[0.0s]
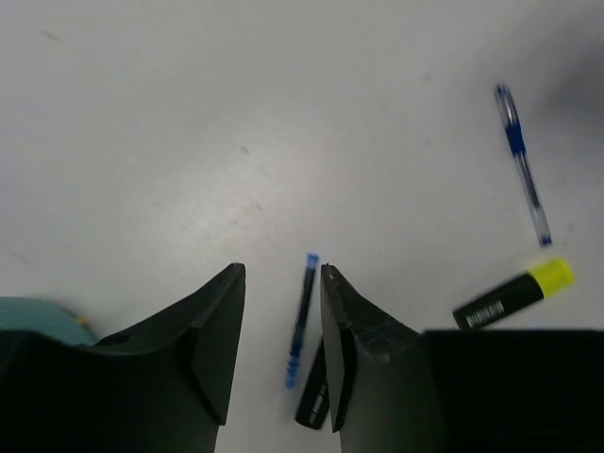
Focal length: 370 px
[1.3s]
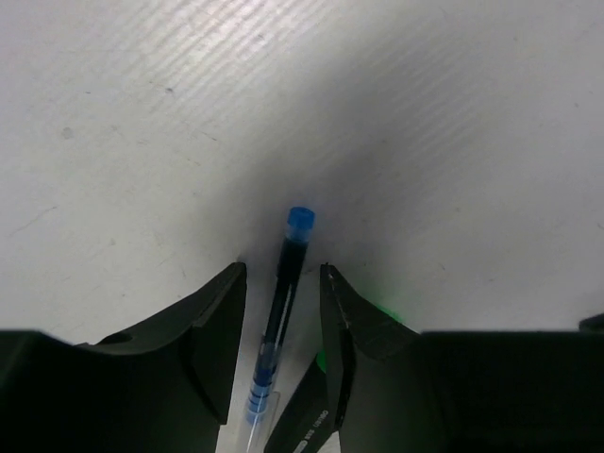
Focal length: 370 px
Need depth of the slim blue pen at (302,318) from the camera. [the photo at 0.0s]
31.3cm
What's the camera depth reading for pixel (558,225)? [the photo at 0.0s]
33.1cm
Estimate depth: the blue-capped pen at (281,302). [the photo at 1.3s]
15.1cm
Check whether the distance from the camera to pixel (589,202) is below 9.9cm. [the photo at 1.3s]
nope
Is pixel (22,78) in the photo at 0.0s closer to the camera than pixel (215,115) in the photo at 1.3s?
nope
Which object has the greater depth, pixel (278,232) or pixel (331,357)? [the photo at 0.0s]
pixel (278,232)
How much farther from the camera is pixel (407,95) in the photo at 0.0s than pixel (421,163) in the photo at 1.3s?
20.3cm
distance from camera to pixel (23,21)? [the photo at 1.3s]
11.5cm
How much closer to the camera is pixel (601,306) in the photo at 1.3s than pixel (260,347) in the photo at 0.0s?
15.7cm
